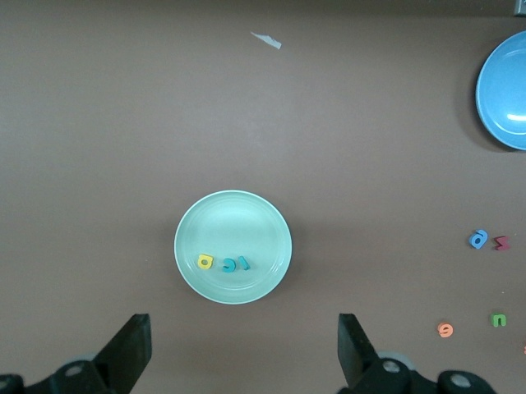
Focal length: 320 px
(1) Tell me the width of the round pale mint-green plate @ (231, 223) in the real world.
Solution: 19.7 centimeters
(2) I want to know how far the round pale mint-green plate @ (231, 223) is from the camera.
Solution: 55.4 centimeters
